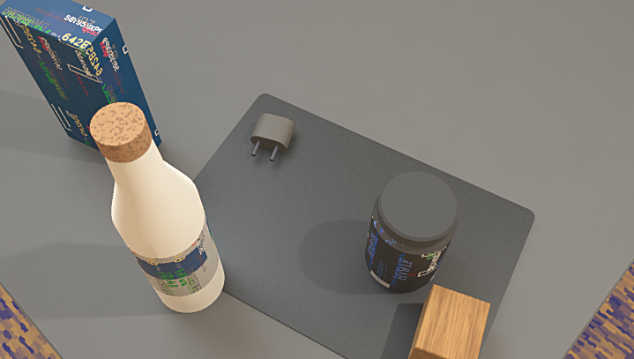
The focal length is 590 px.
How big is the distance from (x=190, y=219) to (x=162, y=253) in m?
0.032

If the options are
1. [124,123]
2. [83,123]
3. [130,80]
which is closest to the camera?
[124,123]

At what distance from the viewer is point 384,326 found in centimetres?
50.1

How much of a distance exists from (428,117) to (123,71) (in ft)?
1.014

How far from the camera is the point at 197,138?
23.80 inches

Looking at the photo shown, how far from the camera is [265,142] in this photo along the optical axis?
58.4cm

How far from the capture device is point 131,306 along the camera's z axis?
0.510 meters

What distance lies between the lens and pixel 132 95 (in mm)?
521

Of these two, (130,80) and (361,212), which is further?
(361,212)

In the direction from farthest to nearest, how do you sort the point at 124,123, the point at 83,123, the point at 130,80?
1. the point at 83,123
2. the point at 130,80
3. the point at 124,123

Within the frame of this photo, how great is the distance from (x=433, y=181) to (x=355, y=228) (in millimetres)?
116

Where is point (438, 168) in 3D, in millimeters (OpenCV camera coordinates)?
(122, -11, 588)

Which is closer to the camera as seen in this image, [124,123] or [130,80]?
[124,123]

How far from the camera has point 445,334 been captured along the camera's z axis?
0.451 m

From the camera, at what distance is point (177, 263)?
16.53 inches

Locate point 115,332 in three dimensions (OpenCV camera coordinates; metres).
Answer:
(-0.172, 0.130, 0.498)

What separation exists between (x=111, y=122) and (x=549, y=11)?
1.878ft

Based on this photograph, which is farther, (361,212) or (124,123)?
(361,212)

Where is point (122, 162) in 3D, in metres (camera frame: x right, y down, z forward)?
(-0.110, -0.009, 0.331)

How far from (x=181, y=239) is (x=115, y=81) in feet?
0.563

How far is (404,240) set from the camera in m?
0.436

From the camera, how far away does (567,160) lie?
59.4 centimetres

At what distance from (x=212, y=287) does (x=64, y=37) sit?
22.8 centimetres
